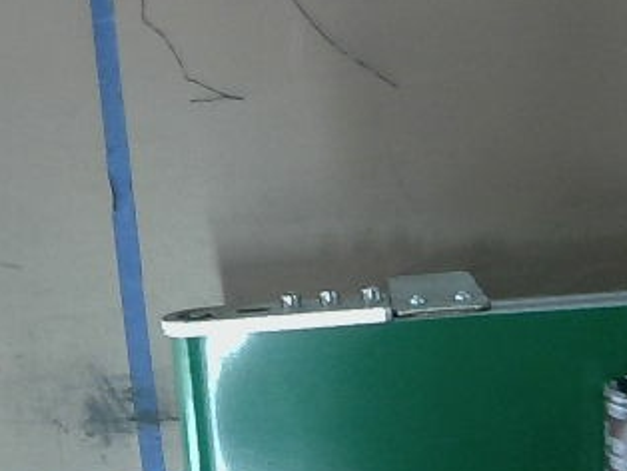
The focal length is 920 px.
(1) Estimate the distance from the camera to pixel (552,286). Roughly is fine.
Solution: around 0.39 m
(2) In the actual world, pixel (78,26) is how far from pixel (552,286)? Roughly is fine.
Solution: around 0.23 m
(3) depth from camera for pixel (166,60)
Roughly is fine.
Solution: around 0.39 m
(4) how far apart pixel (166,60) and pixel (462,206)
Roughly is fine.
Solution: around 0.14 m
(5) Guess how far pixel (170,414) is from the lens. Roughly is fine.
Solution: around 0.40 m
(6) Is pixel (416,294) more distant from the camera than 0.15 m? (yes/no)
Solution: yes
